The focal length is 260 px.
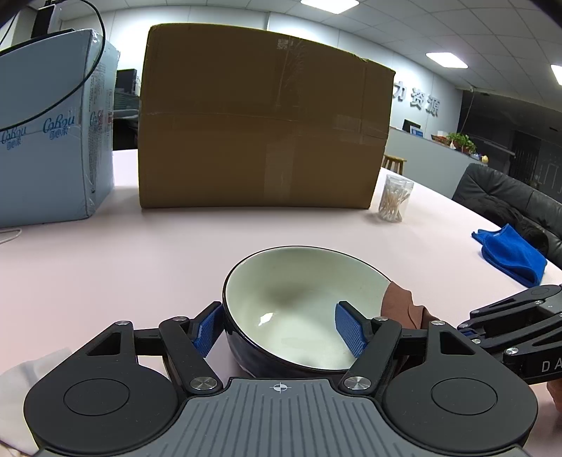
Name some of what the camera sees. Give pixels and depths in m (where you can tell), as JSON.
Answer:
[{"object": "blue cloth", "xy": [509, 253]}, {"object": "large cardboard box", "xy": [260, 133], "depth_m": 0.356}, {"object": "pale blue carton", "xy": [46, 158]}, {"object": "white cloth", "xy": [21, 372]}, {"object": "bowl", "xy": [299, 299], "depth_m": 0.180}, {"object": "pink table", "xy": [140, 253], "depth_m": 0.252}]

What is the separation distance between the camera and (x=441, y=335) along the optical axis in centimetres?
8.0

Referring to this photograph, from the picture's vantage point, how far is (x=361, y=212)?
1.537ft

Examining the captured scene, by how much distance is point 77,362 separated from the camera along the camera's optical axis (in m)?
0.06

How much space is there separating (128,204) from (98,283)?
8.17 inches

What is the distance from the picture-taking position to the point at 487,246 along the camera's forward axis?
0.37m

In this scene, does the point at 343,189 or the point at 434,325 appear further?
the point at 343,189

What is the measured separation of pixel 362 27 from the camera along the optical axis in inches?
113.96

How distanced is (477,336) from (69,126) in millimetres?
453

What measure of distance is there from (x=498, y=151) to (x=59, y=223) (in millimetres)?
5947

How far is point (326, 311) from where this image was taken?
0.18 m

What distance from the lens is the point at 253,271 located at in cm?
16.2

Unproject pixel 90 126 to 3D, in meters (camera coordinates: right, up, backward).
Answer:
(-0.263, 0.162, -0.264)

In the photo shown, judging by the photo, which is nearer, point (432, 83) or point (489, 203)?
point (489, 203)

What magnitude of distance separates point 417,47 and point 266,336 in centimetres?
490.7

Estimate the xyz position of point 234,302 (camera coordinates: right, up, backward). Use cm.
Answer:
(-2.6, -3.2, -14.3)

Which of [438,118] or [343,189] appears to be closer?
[343,189]

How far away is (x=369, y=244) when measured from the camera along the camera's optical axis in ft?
1.15
